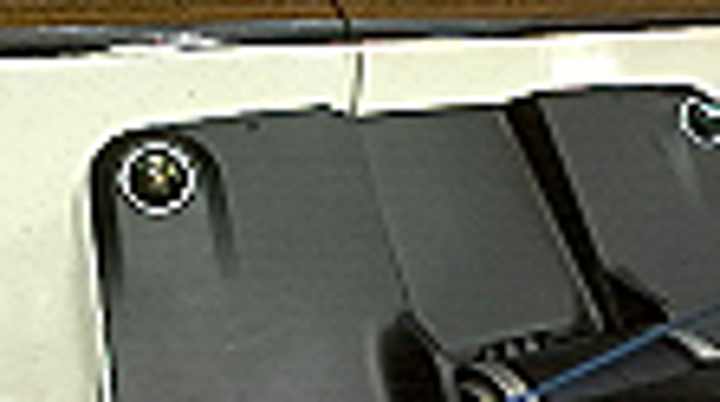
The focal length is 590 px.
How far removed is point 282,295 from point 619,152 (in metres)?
0.36

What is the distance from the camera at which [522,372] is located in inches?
14.91

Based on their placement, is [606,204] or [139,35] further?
[139,35]

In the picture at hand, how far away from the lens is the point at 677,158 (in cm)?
59.9

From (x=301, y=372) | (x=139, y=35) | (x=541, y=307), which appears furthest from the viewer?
(x=139, y=35)

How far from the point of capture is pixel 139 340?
40.0 centimetres

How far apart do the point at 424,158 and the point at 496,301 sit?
146 millimetres

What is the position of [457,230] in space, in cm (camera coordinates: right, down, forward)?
(8.7, 2.7, 53.0)

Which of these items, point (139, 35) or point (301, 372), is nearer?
point (301, 372)

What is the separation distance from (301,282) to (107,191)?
0.16m

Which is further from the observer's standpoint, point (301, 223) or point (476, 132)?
point (476, 132)

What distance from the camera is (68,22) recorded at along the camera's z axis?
30.01 inches

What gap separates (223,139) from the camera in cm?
47.1

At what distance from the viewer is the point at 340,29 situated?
0.88m

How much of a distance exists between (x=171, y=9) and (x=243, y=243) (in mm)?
489

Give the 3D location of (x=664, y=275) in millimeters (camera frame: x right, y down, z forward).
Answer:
(277, 68, 540)

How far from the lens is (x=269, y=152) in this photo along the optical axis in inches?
18.76

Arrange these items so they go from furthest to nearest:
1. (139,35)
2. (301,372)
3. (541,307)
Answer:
1. (139,35)
2. (541,307)
3. (301,372)

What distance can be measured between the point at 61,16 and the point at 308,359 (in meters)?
0.59

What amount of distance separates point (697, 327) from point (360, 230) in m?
0.32

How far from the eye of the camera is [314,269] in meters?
0.45

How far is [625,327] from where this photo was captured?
0.51 m

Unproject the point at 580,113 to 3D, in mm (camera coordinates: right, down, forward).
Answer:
(214, -84, 585)
